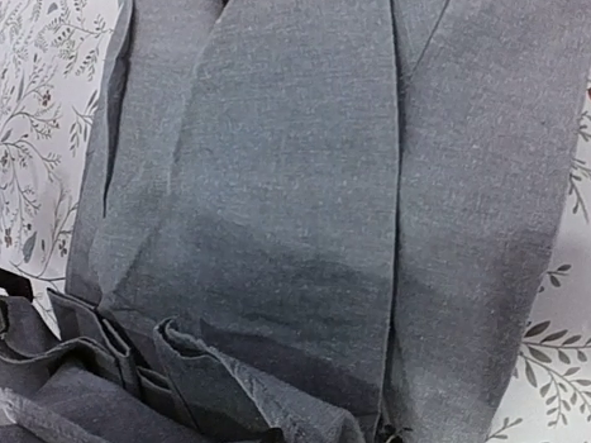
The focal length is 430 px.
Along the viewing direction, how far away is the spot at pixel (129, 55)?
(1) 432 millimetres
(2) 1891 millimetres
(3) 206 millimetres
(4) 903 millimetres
(3)
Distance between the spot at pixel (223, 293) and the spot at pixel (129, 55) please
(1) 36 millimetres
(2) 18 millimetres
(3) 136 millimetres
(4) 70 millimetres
(3)
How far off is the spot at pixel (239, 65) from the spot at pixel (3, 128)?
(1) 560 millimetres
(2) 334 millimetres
(2)
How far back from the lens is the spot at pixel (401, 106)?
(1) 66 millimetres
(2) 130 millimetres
(2)
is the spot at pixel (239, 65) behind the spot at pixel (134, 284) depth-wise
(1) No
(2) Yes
(1)
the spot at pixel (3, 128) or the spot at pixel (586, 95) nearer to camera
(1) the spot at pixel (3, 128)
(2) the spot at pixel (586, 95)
(2)
